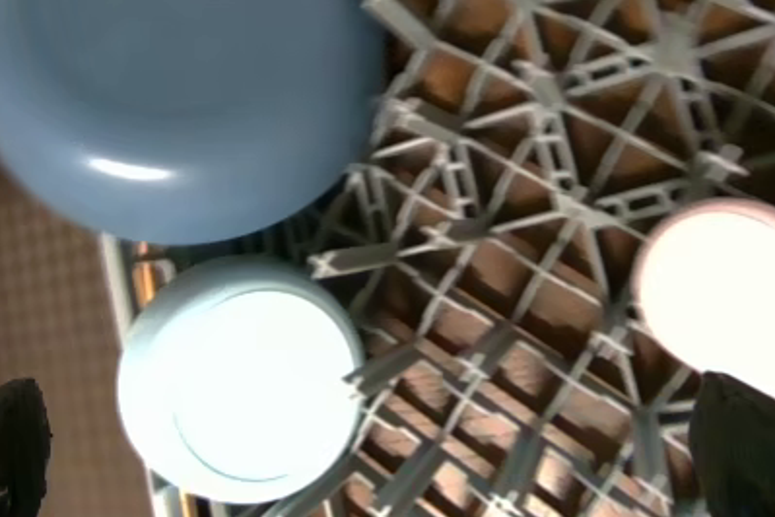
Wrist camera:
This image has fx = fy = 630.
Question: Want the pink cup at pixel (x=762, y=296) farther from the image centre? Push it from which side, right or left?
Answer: Left

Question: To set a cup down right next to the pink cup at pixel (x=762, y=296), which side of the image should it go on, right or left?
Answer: Right

